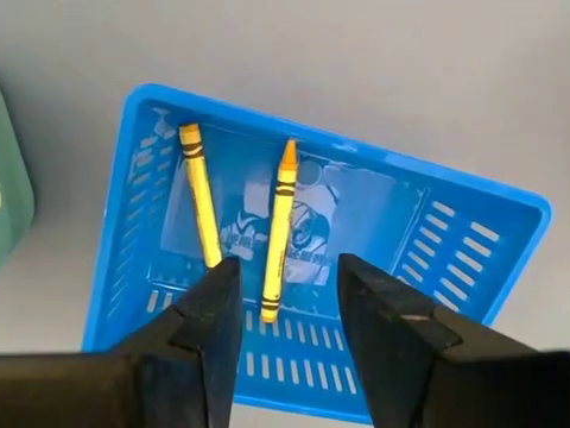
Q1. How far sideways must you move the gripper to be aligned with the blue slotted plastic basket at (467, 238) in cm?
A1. 8.0 cm to the right

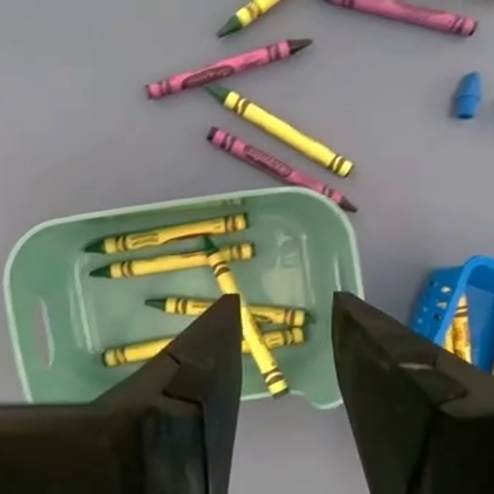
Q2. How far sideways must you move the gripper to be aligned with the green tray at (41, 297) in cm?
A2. 11.0 cm to the left

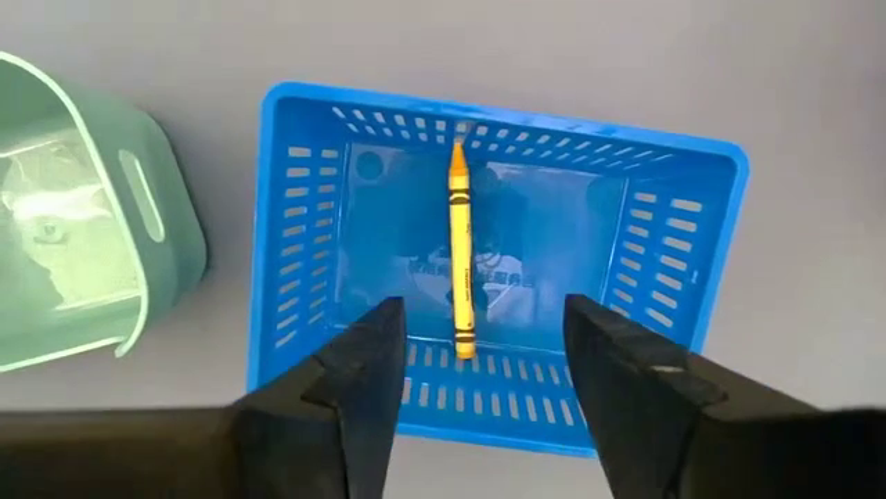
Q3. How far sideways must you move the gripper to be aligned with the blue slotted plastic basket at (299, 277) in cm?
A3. 6.6 cm to the left

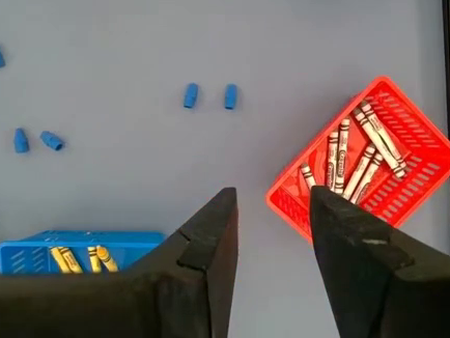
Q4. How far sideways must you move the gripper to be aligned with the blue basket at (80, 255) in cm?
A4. 18.1 cm to the left

